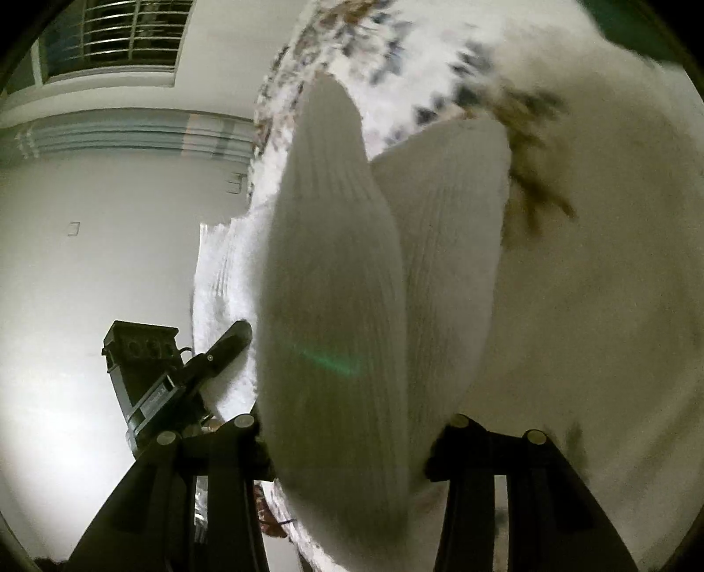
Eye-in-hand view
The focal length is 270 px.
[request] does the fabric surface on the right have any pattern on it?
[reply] yes, a floral one
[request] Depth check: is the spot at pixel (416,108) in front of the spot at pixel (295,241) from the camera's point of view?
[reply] No
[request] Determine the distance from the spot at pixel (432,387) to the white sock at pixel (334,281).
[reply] 5.5cm
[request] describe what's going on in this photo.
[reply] a gripper is holding soft white knitted fabric that looks like socks, above a pale sheet with a flower print. another gripper on the left is touching a ribbed part of the white fabric. behind them is a plain light wall, with a barred window in the top left corner.
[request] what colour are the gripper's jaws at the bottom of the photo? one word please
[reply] black
